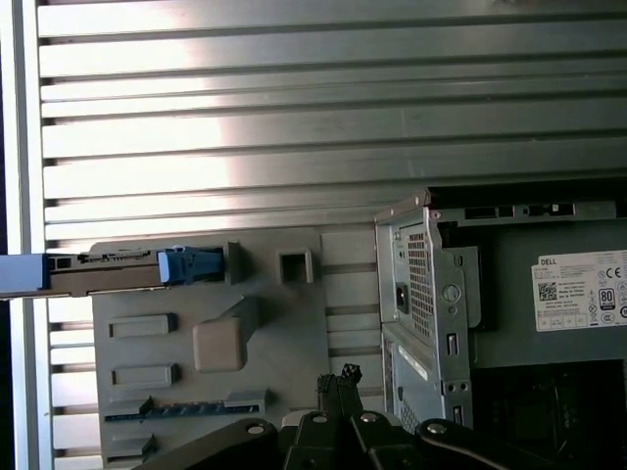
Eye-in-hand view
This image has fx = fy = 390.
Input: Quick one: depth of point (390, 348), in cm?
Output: 33.3 cm
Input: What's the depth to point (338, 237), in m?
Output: 0.374 m
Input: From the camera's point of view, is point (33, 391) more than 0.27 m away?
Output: yes
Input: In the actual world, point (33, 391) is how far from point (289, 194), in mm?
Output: 308 mm
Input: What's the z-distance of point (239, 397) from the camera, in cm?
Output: 35.2 cm
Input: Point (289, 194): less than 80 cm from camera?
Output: yes
